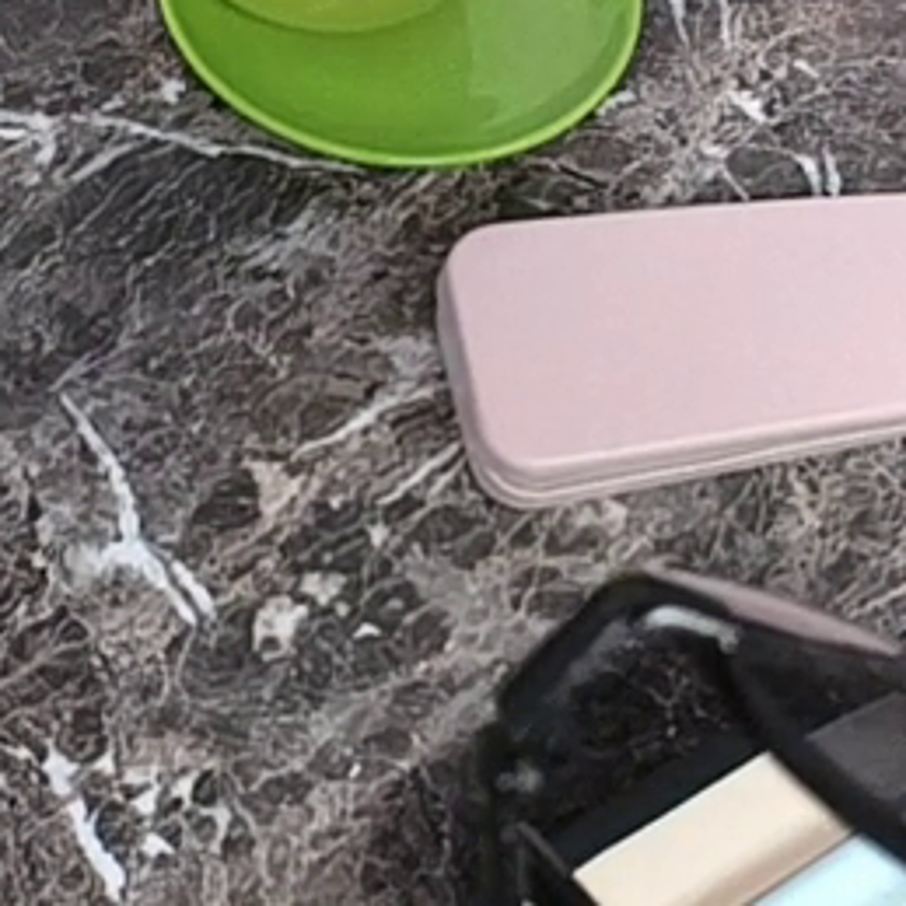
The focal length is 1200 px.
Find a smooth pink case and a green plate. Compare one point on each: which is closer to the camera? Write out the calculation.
Smooth pink case: at (624, 348), depth ≈ 30.6 cm
Green plate: at (494, 75), depth ≈ 35.0 cm
Depths: 30.6 < 35.0
Answer: smooth pink case
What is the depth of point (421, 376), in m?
0.325
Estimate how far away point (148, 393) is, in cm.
30.8
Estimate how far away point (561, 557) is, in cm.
31.8
